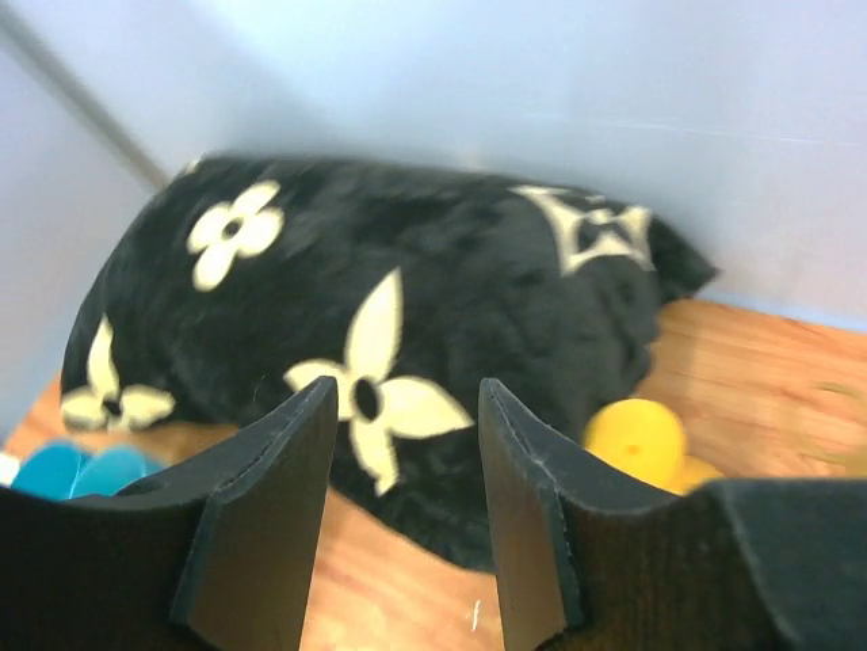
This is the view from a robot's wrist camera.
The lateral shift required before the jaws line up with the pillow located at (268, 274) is 0.14 meters to the left.
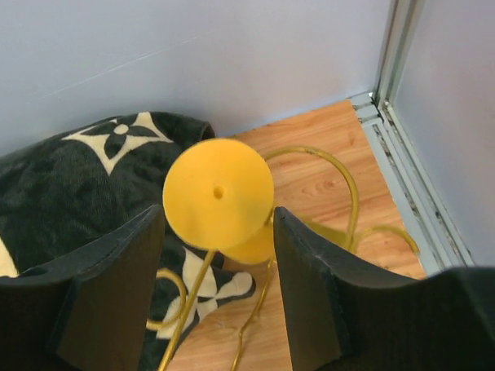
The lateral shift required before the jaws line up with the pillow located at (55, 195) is 0.21 meters to the left.
